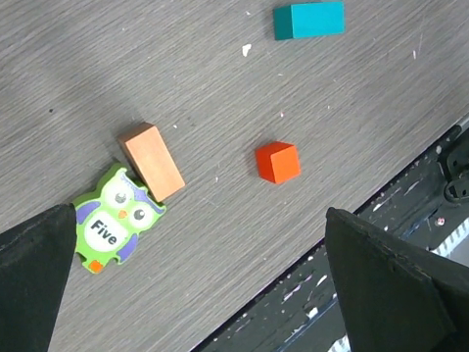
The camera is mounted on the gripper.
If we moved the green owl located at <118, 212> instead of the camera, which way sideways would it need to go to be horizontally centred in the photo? right
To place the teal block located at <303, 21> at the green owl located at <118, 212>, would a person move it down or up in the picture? down
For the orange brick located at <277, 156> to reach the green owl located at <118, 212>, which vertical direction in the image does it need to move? down
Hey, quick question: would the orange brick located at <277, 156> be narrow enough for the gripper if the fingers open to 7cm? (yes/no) Yes.
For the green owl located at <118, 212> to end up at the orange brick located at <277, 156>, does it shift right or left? right
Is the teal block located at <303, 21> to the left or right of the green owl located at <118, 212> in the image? right
